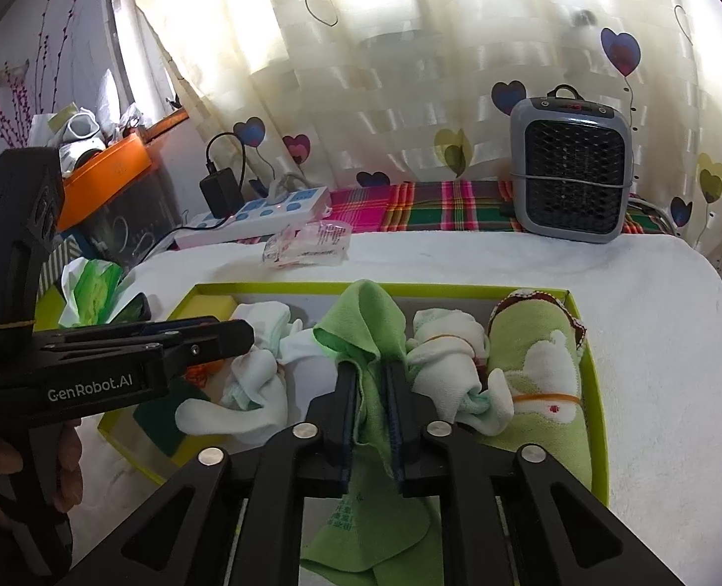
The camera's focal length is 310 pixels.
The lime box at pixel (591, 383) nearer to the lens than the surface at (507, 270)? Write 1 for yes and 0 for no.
1
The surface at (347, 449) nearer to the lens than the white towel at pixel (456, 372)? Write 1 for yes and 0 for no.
1
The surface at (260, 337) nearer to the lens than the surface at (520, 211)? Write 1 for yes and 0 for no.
1
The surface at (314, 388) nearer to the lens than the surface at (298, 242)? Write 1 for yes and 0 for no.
1
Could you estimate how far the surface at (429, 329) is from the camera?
Approx. 13.4 cm.
